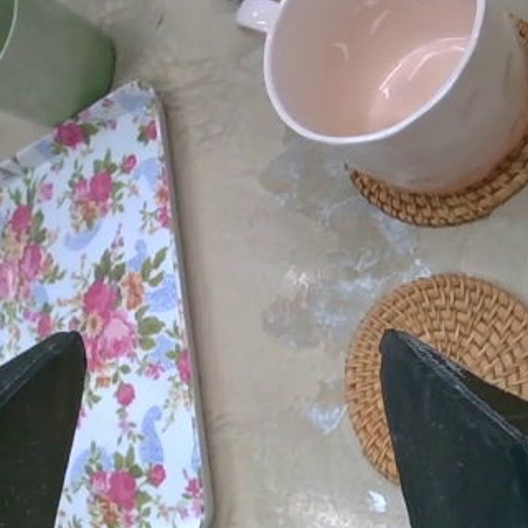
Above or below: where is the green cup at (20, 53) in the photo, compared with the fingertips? above
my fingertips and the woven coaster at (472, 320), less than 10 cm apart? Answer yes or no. no
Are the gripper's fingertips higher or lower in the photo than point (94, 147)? lower
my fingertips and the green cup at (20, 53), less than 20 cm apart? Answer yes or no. no
